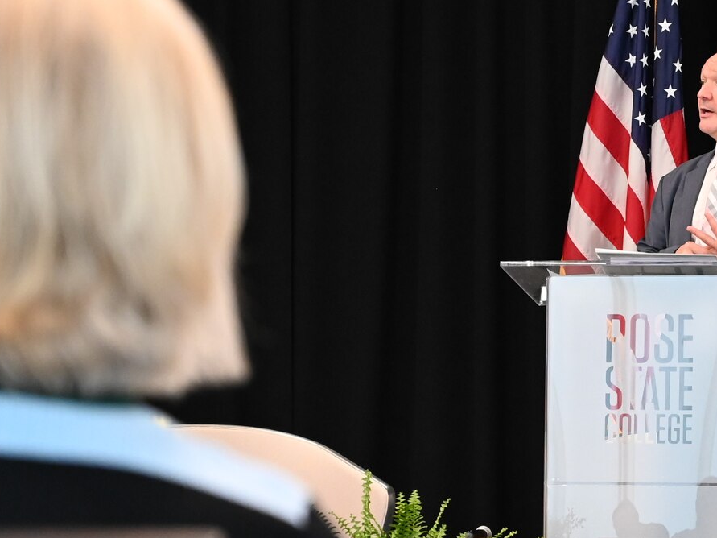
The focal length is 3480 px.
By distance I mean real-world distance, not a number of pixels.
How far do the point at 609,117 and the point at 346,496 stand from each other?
516 cm

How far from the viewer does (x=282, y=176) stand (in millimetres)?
12885

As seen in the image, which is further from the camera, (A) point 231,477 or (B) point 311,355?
(B) point 311,355

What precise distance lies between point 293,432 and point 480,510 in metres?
0.83

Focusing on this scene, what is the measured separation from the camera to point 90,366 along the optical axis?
2038 mm

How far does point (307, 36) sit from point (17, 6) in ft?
35.6

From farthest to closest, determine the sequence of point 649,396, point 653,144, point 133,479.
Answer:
point 653,144
point 649,396
point 133,479

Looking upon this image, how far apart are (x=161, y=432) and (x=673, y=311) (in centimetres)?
497

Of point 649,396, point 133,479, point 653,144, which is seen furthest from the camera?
point 653,144

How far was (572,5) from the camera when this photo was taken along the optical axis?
12655mm

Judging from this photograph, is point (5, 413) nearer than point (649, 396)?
Yes

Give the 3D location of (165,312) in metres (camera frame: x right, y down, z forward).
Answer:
(-0.11, 0.03, 2.07)

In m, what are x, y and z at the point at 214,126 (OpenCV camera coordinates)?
(-0.09, -0.09, 2.11)

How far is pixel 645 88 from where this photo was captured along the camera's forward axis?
11877 millimetres

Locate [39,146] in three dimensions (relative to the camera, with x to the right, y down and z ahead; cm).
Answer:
(-18, -7, 200)

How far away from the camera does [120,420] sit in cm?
203

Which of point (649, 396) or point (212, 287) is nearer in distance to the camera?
point (212, 287)

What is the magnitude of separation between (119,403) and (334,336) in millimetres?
10826

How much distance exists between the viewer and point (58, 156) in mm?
2002

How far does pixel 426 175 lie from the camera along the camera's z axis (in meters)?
12.6

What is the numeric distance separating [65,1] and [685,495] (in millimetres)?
4949

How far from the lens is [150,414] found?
6.90ft

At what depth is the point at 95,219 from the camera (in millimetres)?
2012
